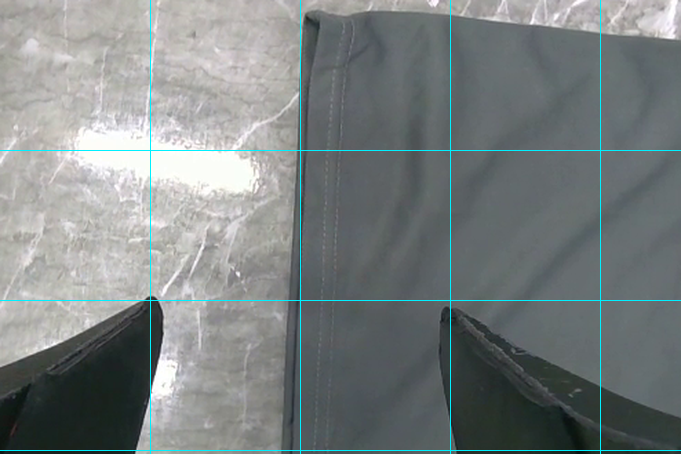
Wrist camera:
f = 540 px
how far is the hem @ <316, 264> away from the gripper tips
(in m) 0.136
